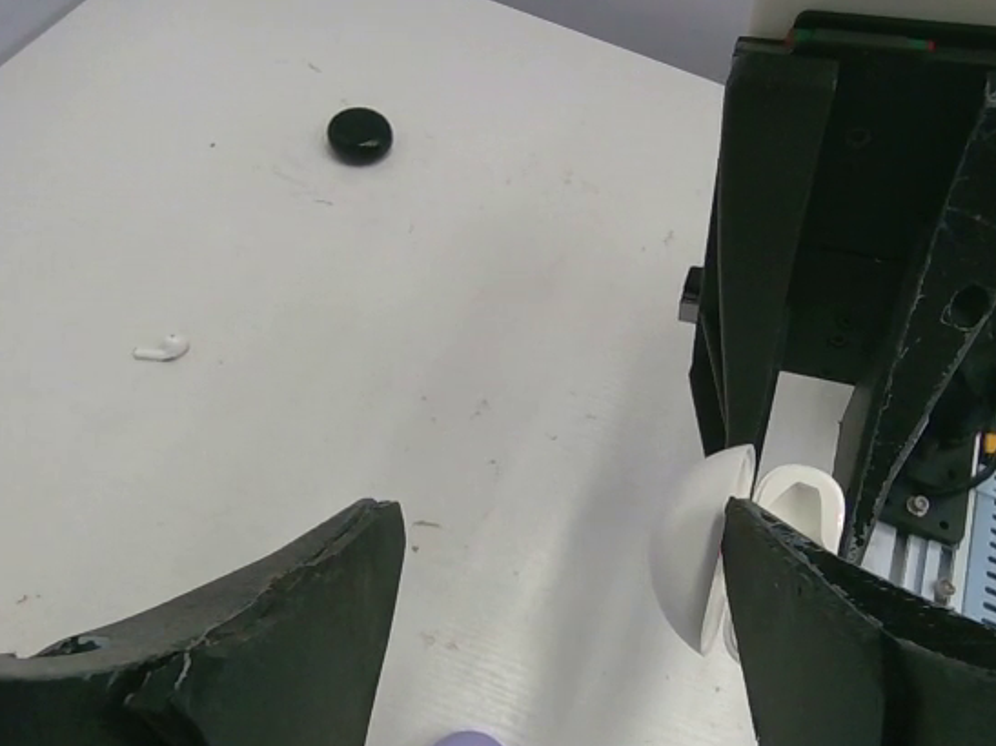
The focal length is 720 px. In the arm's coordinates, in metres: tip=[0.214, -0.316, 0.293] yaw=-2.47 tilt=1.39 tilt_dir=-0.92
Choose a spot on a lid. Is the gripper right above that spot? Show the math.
Lid: at (689, 557)
Where the gripper would land: (501, 706)
Offset right in the picture ≈ 0.029 m
Offset up in the picture ≈ -0.007 m, ignoring height (the point only appears above the landing spot because of the viewpoint)
Picture right, in the arm's axes = (cos(yaw), sin(yaw)) = (cos(-2.47), sin(-2.47)) = (-0.783, -0.622)
Picture up, in the arm's axes = (-sin(yaw), cos(yaw)) = (0.622, -0.783)
Move = offset right * picture right + offset up * picture up = 0.029 * (-0.783, -0.622) + (-0.007) * (0.622, -0.783) = (-0.027, -0.013) m
Goal = tip + move = (0.214, -0.316) + (-0.027, -0.013) = (0.187, -0.329) m
Distance to move = sqrt((-0.027)^2 + (-0.013)^2) = 0.030 m
Lined up (within 0.02 m)? 0.030 >= 0.02, so no
